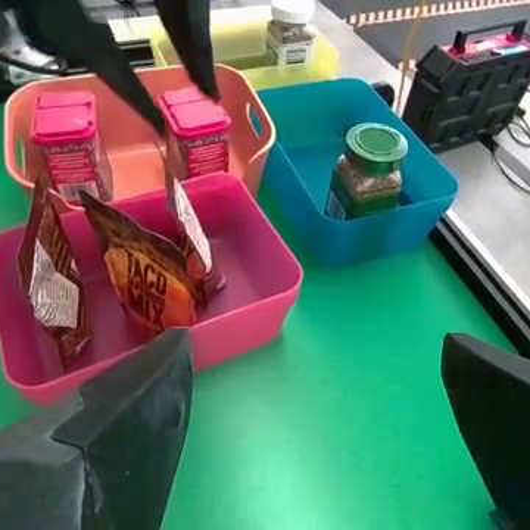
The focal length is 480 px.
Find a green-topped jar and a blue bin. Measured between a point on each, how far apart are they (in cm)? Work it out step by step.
Green-topped jar: at (367, 174), depth ~ 35.0 cm
Blue bin: at (315, 109), depth ~ 50.0 cm
Difference in the image plane ~ 10.0 cm
Depth difference = 50.0 - 35.0 = 15.0 cm
Straight-line distance = sqrt(difference in the image plane**2 + depth difference**2) = sqrt(10.0**2 + 15.0**2) = 18.0 cm
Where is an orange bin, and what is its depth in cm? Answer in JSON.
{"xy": [134, 149], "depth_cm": 48.3}
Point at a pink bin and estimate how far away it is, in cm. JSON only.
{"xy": [239, 323], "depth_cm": 30.8}
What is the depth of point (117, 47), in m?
0.23
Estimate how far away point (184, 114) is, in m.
0.39
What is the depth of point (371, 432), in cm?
32.1
